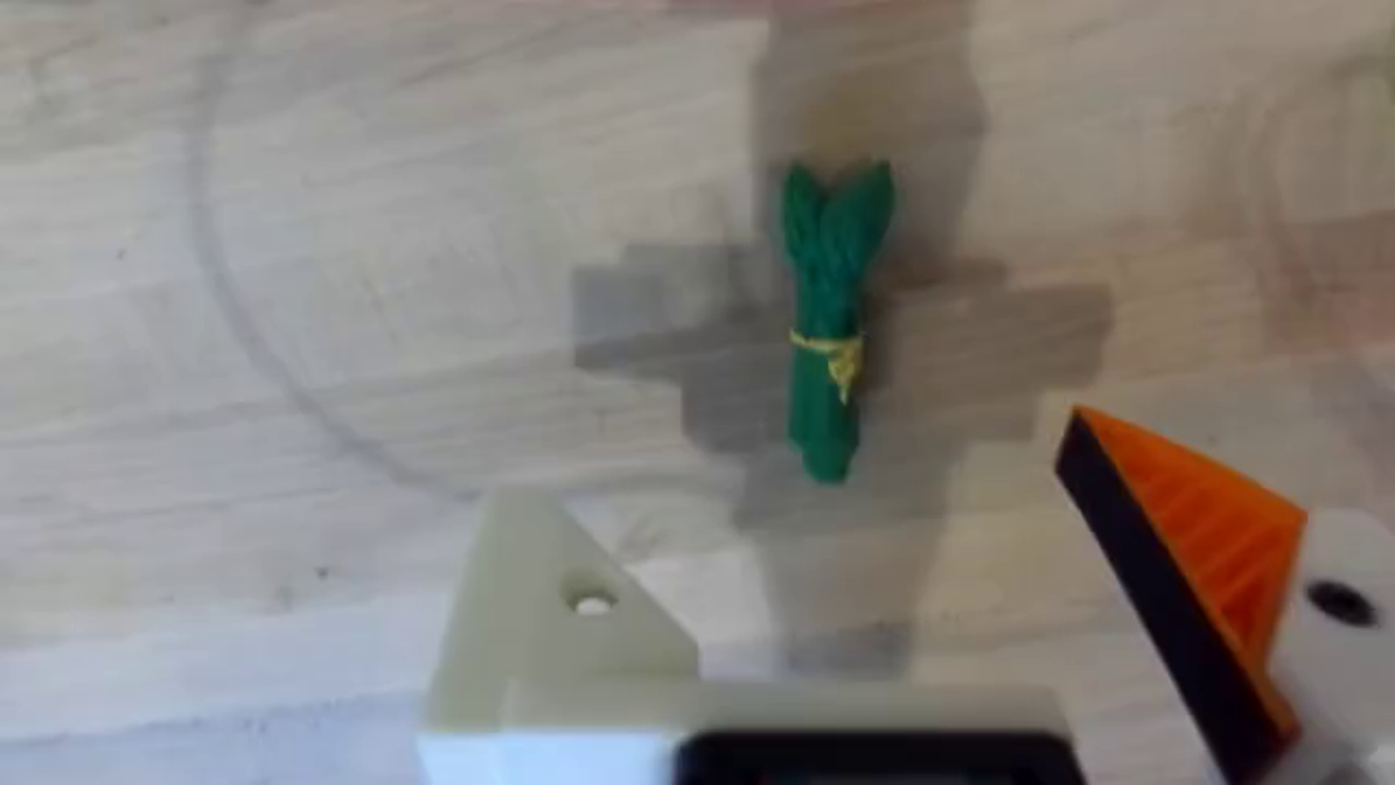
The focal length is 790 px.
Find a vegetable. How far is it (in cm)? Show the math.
Pixel: (831, 321)
Opposite edges: (837, 177), (837, 482)
Apparent size = 482 - 177 = 305 px
Real size ~ 10.1 cm
Depth = focal length * real size / apparent size = 790 * 10.1 / 305 = 26.2 cm
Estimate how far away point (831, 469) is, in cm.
26.8
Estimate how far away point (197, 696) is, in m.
0.346
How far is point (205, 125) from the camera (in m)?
0.252
